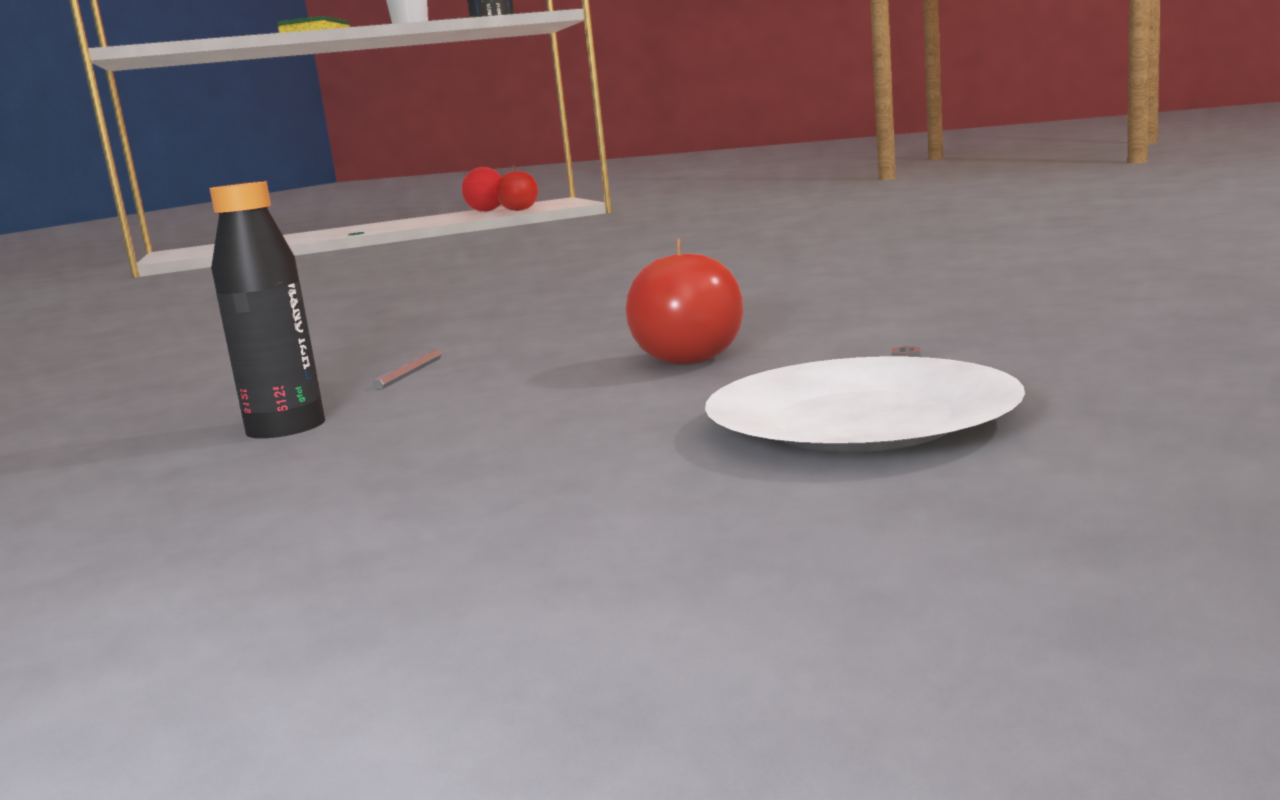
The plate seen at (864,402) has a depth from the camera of 21.5 in.
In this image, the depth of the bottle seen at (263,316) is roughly 23.5 in.
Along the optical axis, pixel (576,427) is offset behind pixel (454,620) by 8.2 in.
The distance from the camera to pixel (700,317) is 25.4 in.
